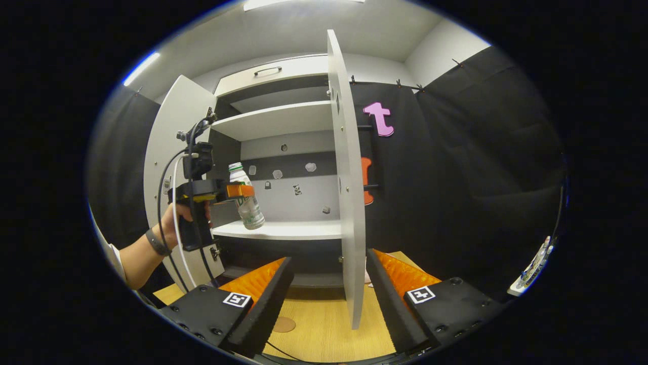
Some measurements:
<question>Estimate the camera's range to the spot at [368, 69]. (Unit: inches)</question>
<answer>about 39.4 in</answer>
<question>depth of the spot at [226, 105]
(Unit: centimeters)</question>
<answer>about 53.5 cm</answer>
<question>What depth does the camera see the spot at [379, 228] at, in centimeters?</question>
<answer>about 89.8 cm</answer>
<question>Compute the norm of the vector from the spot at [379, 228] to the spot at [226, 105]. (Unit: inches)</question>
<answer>about 43.2 in</answer>
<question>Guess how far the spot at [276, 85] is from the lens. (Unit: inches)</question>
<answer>about 19.1 in</answer>
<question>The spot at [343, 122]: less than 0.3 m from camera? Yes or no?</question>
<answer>yes</answer>
